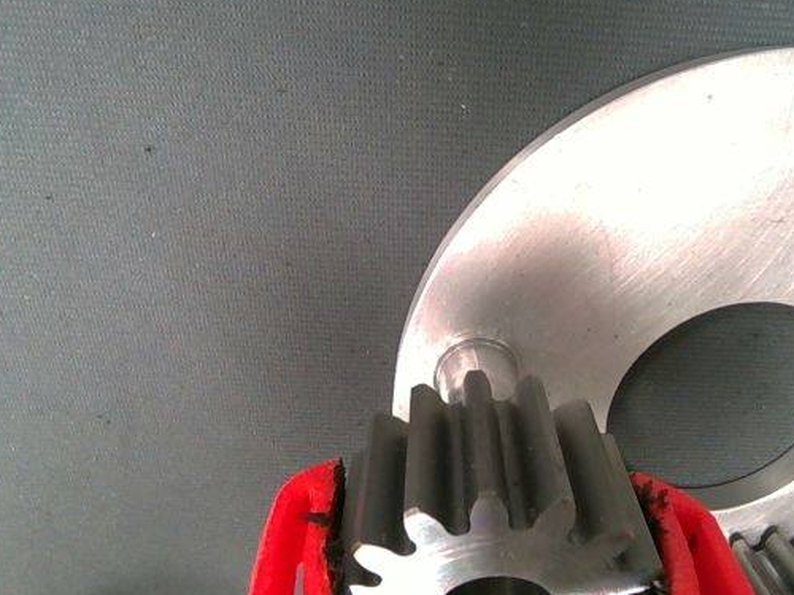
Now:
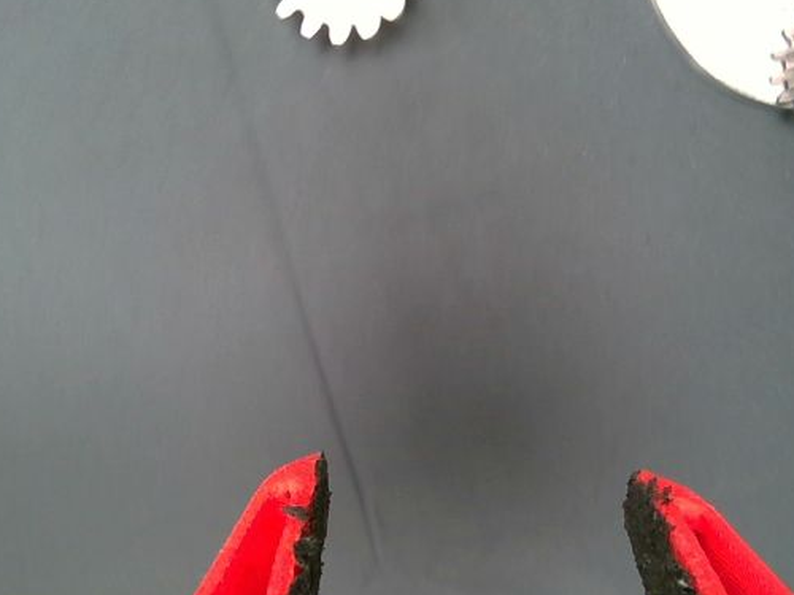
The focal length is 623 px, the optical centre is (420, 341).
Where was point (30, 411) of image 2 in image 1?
out of view
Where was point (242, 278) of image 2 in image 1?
out of view
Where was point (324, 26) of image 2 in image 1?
out of view
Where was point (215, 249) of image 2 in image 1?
out of view
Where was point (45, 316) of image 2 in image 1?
out of view
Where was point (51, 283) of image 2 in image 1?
out of view
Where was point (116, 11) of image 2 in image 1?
out of view
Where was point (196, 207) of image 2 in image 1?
out of view
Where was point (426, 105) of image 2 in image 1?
out of view
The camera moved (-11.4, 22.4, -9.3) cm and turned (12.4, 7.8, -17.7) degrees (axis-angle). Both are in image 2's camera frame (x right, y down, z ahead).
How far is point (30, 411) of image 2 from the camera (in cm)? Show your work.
Match in image 1: out of view, so can't triangulate
Depth by eye ≈ 26.3 cm
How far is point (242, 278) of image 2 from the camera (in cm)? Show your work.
Match in image 1: out of view, so can't triangulate
Depth by eye ≈ 25.3 cm
